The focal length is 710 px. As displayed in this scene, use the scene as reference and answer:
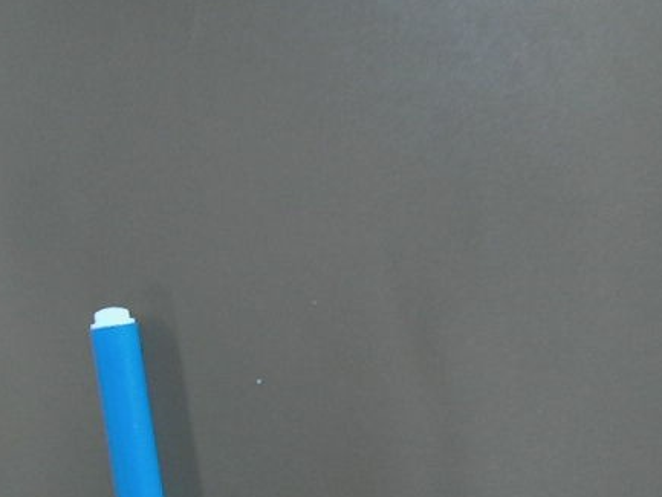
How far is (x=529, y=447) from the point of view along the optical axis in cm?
23.4

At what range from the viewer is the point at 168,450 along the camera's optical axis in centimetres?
24.5

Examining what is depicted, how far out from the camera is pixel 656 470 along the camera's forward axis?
0.753 ft

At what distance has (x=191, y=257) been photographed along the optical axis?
24.9cm

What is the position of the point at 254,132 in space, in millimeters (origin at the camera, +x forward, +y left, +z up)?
(250, 27, 41)

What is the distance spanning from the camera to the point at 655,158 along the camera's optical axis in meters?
0.237

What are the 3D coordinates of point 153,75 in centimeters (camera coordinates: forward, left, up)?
(25.6, 6.4, 6.2)

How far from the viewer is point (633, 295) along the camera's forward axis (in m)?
0.234

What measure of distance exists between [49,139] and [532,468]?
205mm

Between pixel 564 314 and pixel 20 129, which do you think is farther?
pixel 20 129

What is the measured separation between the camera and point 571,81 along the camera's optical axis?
0.791 ft

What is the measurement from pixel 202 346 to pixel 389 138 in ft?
0.320

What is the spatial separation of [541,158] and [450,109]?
1.39 inches

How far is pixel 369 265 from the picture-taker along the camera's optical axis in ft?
0.798

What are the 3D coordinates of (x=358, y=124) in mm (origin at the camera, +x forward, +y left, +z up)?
(247, -10, 43)

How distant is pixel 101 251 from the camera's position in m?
0.253

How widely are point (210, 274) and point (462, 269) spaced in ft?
0.288

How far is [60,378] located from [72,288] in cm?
3.2

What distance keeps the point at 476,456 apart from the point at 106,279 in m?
0.143
